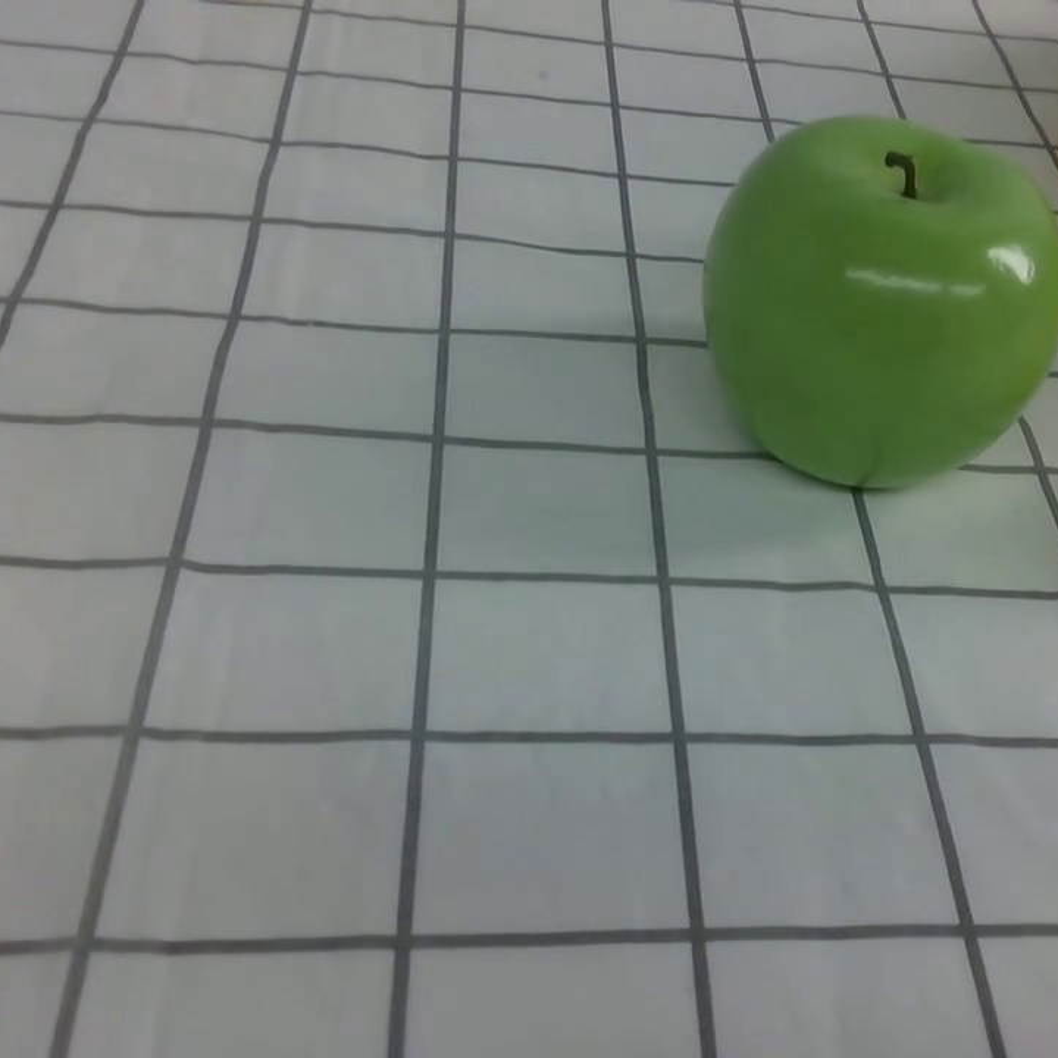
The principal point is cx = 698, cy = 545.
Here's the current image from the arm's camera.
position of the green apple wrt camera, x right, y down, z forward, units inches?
1.4, -2.2, 10.2
